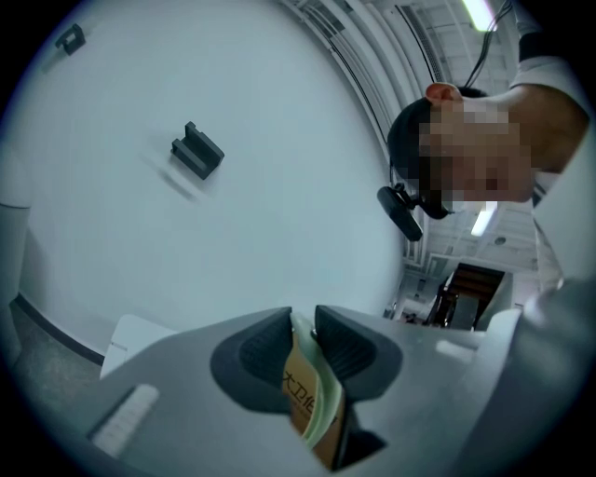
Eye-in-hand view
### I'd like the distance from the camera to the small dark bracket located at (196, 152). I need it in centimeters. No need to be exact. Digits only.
38

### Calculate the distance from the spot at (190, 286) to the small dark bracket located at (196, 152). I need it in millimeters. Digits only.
496

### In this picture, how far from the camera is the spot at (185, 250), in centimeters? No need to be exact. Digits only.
43

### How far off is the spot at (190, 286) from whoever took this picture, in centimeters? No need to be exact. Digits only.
45

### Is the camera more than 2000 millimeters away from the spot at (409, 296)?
Yes.

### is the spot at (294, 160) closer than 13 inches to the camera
No.

